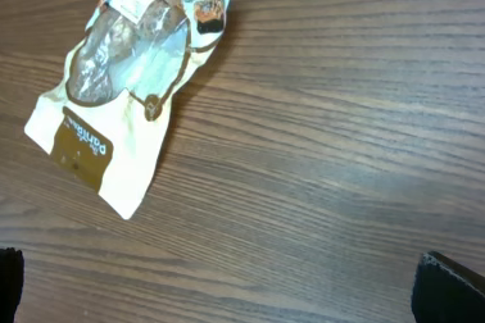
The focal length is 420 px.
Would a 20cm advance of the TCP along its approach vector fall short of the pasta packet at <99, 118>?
Yes
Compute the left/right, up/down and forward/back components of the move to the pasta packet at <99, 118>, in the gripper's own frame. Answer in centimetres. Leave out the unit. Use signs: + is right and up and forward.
[-11.1, -9.0, 28.7]
